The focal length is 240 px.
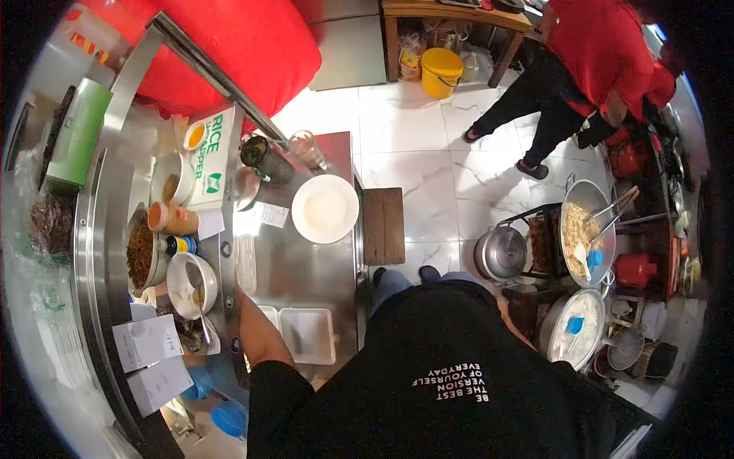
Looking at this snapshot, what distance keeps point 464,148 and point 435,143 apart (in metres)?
0.211

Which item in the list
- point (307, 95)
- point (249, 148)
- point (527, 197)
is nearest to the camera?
point (249, 148)

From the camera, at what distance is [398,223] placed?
116.8 centimetres

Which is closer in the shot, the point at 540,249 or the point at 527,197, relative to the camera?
the point at 540,249

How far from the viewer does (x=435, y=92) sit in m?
1.428

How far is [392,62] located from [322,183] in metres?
1.228

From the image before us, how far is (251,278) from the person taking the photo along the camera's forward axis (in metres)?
0.677

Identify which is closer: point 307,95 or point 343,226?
point 343,226

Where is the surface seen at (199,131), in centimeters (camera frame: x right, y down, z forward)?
(-34.9, -21.1, 40.5)

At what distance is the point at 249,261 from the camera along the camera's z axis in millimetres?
675

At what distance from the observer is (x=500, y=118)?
1.106 metres

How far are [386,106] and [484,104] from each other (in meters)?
0.785

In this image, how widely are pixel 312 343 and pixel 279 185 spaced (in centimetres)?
50.4

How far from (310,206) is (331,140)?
0.505 m

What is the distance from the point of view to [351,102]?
1596 mm

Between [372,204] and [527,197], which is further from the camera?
[527,197]

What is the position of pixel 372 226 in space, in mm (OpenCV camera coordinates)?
(78, 1, 1175)

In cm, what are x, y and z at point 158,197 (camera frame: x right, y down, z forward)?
(-44.1, -6.5, 38.3)

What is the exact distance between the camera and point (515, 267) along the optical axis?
3.602ft

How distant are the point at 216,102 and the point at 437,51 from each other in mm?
1499

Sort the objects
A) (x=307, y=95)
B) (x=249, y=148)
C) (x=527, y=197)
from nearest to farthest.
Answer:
(x=249, y=148) < (x=527, y=197) < (x=307, y=95)

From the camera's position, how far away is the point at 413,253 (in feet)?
4.681

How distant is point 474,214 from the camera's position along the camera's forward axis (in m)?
1.396
